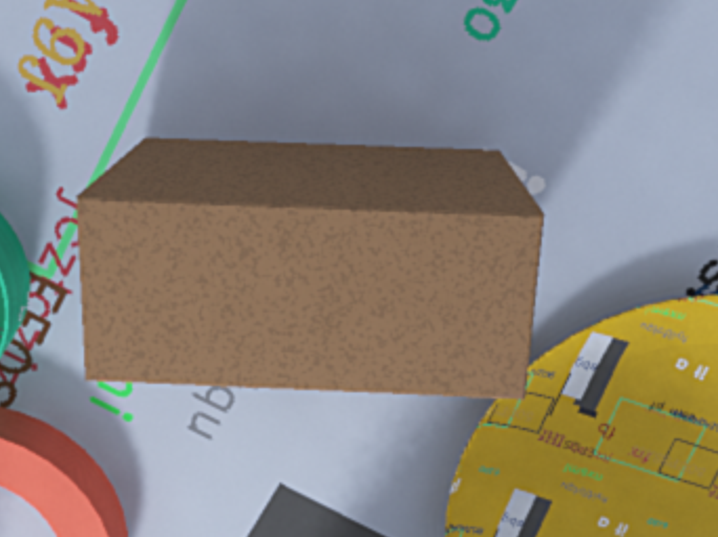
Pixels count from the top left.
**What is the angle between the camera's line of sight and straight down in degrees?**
16

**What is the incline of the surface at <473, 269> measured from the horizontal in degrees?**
0

